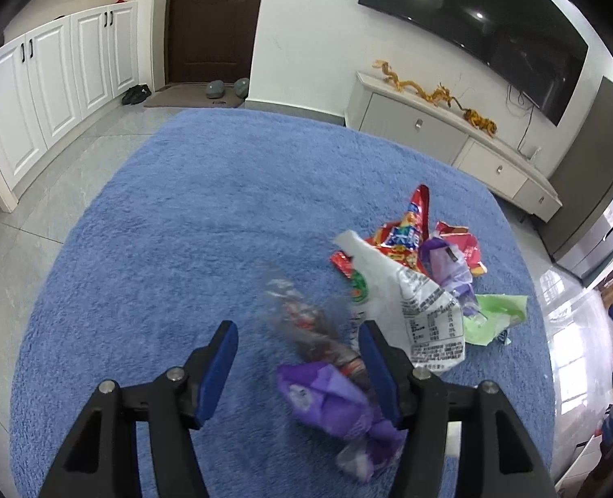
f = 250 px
Estimate the depth separation of the spot at column 496, row 358 relative to the spot at column 124, row 355. In cm, please. -> 5.1
The spot at column 228, row 73 or the spot at column 375, row 408: which one is farther away from the camera? -> spot at column 228, row 73
Camera distance of the spot at column 390, row 102, in cm? -> 97.9
Please tell me the depth of the spot at column 178, row 216 as seen from the camera. In cm, please. -> 20.6
How far does the camera sit from the spot at column 380, row 157, in cm? -> 33.3
